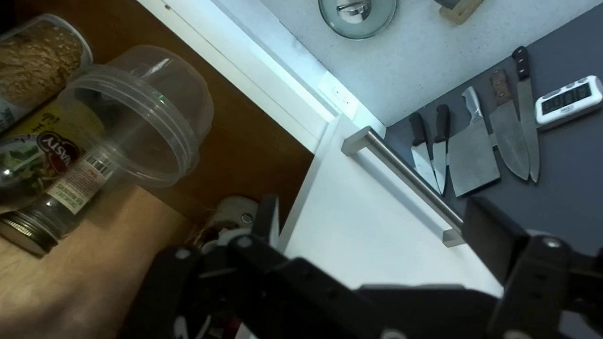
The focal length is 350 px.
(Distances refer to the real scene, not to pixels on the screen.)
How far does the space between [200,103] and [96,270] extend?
279mm

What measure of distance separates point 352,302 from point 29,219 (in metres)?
0.384

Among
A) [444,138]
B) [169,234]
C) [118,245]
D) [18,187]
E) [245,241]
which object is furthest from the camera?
[444,138]

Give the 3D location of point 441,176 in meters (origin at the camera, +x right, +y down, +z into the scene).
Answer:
(0.254, 0.010, 0.639)

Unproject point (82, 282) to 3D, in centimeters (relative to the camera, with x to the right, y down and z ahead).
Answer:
(-26.5, 13.3, 41.3)

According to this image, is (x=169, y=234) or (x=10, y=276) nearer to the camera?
(x=10, y=276)

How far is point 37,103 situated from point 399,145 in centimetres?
72.9

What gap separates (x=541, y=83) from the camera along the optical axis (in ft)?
1.995

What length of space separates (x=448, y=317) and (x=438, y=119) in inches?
29.12

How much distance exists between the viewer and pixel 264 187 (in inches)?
15.66

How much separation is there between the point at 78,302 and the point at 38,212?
5.00 inches

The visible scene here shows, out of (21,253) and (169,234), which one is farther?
(169,234)

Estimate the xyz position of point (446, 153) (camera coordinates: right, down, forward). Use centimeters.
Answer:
(27.8, -3.4, 67.5)

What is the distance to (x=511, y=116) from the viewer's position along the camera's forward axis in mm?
594

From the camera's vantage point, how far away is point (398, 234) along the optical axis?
33.3 cm

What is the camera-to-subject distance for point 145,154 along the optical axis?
31.1cm

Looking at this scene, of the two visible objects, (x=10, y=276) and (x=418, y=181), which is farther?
(x=10, y=276)

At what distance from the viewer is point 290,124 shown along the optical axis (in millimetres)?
327

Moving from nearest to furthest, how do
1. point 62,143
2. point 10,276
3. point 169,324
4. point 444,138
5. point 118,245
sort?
point 169,324
point 62,143
point 10,276
point 118,245
point 444,138

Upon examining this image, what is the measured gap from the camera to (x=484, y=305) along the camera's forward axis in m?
0.088

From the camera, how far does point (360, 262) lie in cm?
28.5

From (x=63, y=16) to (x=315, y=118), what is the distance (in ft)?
0.806

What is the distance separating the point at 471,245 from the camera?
15.3 centimetres
